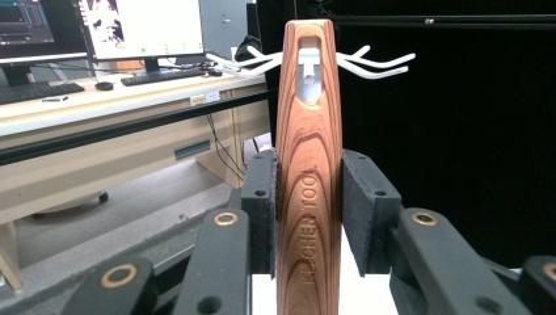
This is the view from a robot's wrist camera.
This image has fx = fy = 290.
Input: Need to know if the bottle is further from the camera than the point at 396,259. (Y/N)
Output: not in this picture
Input: Quick one: depth of the point at 150,40 in centimetres? A rough figure will do. Spell it out.
Output: one hundred fifty-nine centimetres
Input: Find the wooden handle and give the pixel.
Output: 308,196
Input: How far away does the point at 117,246 sit from the point where this was shot in centimetres? A rough figure will do. Spell it out.
Output: one hundred forty-eight centimetres
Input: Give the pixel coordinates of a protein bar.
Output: not in this picture
